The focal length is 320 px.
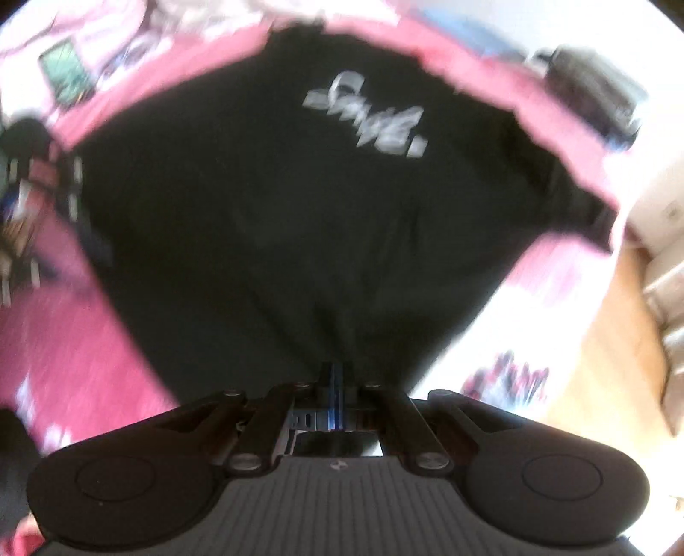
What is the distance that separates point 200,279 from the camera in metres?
0.214

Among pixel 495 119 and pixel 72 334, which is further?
pixel 495 119

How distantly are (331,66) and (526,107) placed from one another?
14.54 inches

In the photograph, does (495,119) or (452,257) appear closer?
(452,257)

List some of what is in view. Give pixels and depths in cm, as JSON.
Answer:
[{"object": "shirt", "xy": [299, 214], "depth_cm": 24.8}]

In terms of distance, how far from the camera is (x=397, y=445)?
0.066 metres

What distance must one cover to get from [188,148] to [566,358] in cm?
41.9

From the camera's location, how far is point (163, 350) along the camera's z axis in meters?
0.189

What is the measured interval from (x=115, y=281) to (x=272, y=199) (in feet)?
0.483

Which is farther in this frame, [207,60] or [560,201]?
[207,60]

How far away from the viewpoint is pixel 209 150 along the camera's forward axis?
275 millimetres

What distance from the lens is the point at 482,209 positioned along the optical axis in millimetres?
278

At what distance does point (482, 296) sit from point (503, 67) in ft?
2.280

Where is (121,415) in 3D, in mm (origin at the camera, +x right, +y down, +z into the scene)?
(-154, 84, 168)

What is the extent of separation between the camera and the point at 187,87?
0.326 m

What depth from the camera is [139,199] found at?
0.240m

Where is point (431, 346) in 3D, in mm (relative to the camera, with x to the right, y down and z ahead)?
(60, 36, 212)

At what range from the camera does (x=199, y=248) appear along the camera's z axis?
225 mm
